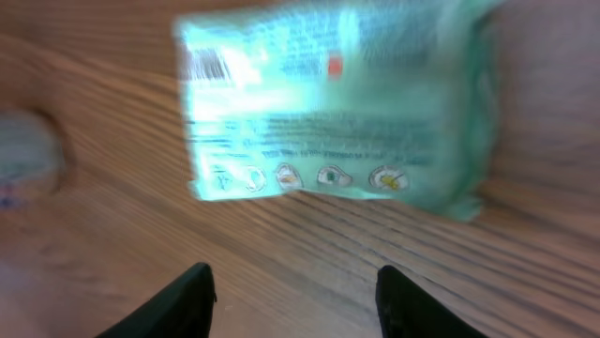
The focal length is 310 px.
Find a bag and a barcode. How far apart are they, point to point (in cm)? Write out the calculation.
Bag: pixel (338, 89), depth ≈ 10.6 cm
Barcode: pixel (204, 65), depth ≈ 12.2 cm
Gap in the image plane ≈ 5.4 cm
Depth gap = 12.2 - 10.6 = 1.6 cm
Straight-line distance = √(gap in the image plane² + depth gap²) = √(5.4² + 1.6²) = 5.6 cm
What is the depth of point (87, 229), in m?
0.229
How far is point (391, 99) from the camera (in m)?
0.102
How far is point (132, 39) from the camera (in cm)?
16.8
